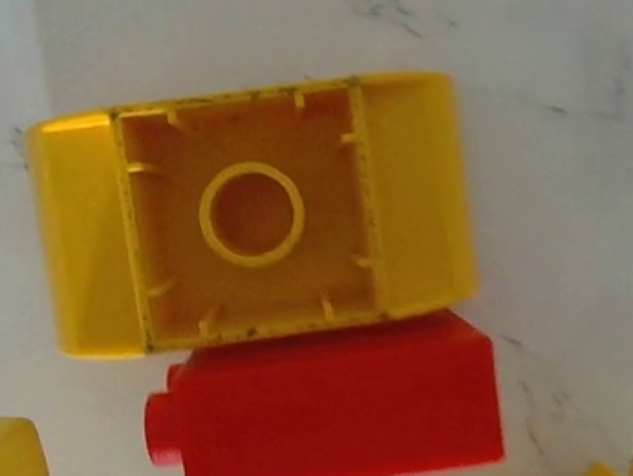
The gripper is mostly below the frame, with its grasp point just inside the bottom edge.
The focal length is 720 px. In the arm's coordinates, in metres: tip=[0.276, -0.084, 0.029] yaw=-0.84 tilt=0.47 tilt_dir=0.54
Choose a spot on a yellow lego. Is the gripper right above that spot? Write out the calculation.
Yellow lego: at (299, 207)
Where the gripper would land: (337, 460)
Error right in the picture ≈ -0.006 m
Error up in the picture ≈ 0.034 m
Picture right, in the arm's axes = (cos(yaw), sin(yaw)) = (cos(-0.84), sin(-0.84)) = (0.667, -0.745)
Picture up, in the arm's axes = (-sin(yaw), cos(yaw)) = (0.745, 0.667)
Move = error right · picture right + error up · picture up = -0.006 · (0.667, -0.745) + 0.034 · (0.745, 0.667) = (0.021, 0.027) m
New position = tip + move = (0.276, -0.084) + (0.021, 0.027) = (0.297, -0.057) m
Distance to move = √(0.021² + 0.027²) = 0.034 m
Lined up (within 0.02 m)? 0.034 ≥ 0.02, so no
